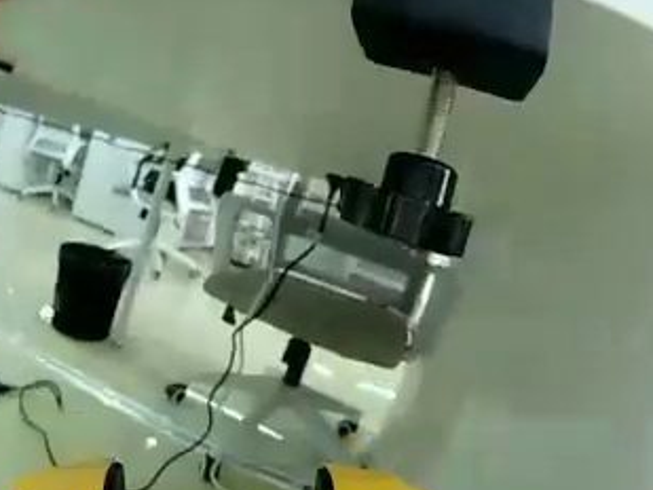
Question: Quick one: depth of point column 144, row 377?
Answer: 119.9 centimetres.

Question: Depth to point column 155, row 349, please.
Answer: 140.4 centimetres.

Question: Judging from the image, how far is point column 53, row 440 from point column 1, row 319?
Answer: 59.6 centimetres.

